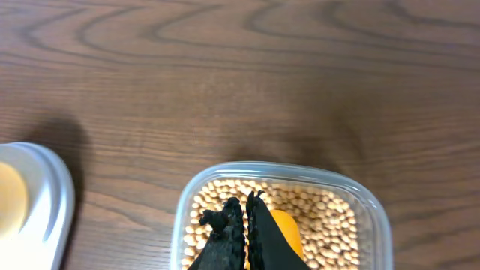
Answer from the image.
- sideways offset the white scale near (31,251) vs gripper
[A] left: 0.213 m
[B] right: 0.213 m
- A
- Where does the stiff yellow scoop near (13,198) sit, left or right, with respect to the gripper?
[A] left
[B] right
- A
- The white scale near (31,251) — how far ahead of the fingertips along the approach axis?
[A] 0.102 m
[B] 0.067 m
- A
